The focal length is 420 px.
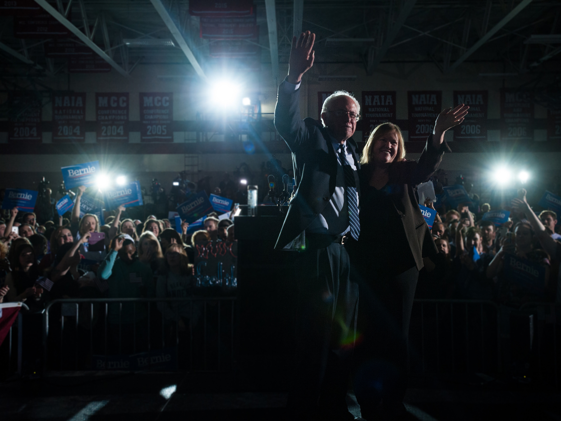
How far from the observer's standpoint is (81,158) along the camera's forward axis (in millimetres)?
16060

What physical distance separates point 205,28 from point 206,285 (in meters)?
7.37

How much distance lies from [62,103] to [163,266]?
1162 centimetres

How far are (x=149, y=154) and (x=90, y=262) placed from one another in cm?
1163

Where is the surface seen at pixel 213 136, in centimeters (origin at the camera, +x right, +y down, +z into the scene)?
(-254, -276, 1569)

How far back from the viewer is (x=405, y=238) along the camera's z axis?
2206mm

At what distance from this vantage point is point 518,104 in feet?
37.6

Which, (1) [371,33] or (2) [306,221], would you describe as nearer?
(2) [306,221]

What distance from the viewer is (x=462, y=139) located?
2734 millimetres

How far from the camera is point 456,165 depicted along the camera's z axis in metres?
2.74

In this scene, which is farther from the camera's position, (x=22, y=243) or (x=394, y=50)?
(x=394, y=50)

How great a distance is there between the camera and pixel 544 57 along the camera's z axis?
12794 millimetres

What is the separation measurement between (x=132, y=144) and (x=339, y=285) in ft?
49.6

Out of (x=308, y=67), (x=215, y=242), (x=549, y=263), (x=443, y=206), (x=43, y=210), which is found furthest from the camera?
(x=43, y=210)

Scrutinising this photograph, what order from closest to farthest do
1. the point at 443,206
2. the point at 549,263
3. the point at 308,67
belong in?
the point at 308,67 → the point at 443,206 → the point at 549,263

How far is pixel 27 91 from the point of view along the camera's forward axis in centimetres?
1463

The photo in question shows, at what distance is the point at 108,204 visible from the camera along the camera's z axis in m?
7.36

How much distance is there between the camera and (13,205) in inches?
293

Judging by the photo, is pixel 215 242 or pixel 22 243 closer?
pixel 22 243

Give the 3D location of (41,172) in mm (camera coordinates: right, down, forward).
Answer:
(-9652, -1526, 16786)

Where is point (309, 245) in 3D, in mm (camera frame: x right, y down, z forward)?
(149, 184, 2174)

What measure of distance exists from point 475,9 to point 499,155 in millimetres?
7980

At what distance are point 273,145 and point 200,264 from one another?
2.73 meters
